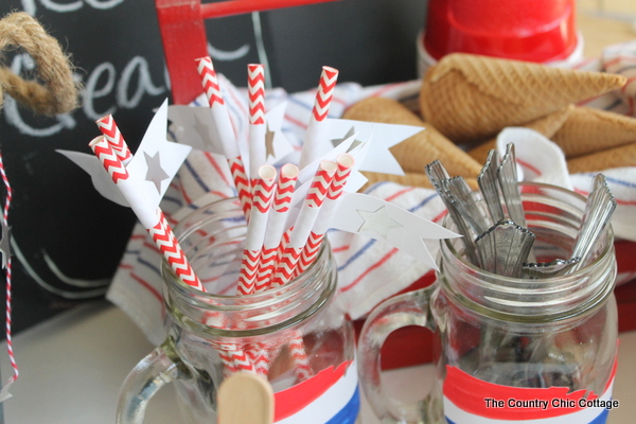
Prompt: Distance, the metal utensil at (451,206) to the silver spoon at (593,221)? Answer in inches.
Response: around 2.7 inches

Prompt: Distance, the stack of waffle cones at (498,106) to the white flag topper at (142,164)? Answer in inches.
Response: around 10.6 inches

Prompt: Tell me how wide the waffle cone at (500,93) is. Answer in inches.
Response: around 1.7 inches

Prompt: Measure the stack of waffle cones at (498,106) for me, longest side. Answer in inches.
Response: around 7.4 inches

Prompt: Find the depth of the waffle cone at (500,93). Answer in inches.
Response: around 23.8 inches

